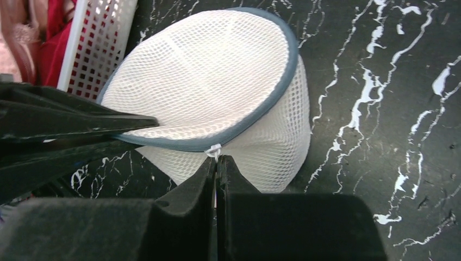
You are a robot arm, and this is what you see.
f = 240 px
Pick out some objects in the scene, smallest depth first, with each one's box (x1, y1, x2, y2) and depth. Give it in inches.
- red cloth: [38, 0, 72, 88]; 10.9 in
- white plastic basket: [57, 0, 138, 101]; 11.9 in

